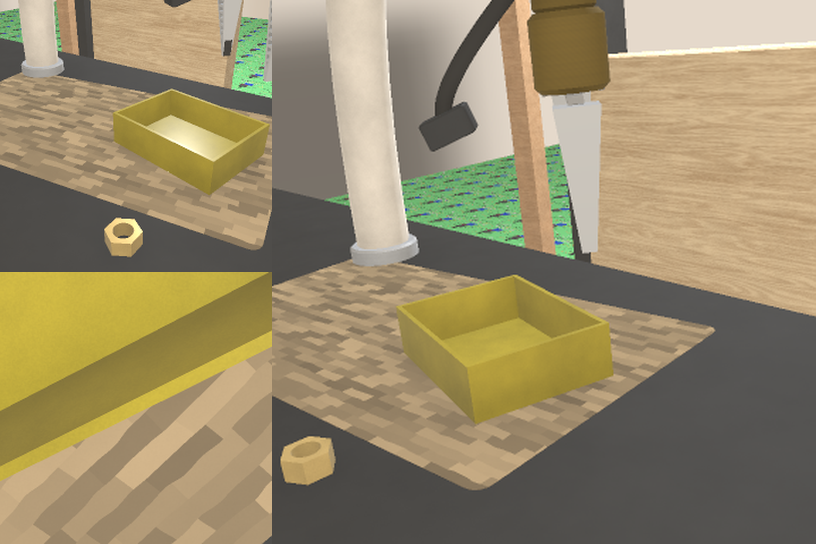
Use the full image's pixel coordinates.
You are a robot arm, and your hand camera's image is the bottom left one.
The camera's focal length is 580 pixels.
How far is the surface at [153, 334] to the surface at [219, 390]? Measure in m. About 0.035m
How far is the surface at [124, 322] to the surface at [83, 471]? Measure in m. About 0.061m
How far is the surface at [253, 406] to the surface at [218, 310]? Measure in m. About 0.047m
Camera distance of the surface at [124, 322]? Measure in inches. About 7.8in
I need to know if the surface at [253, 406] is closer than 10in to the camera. Yes
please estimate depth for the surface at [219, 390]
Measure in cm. About 21.6cm
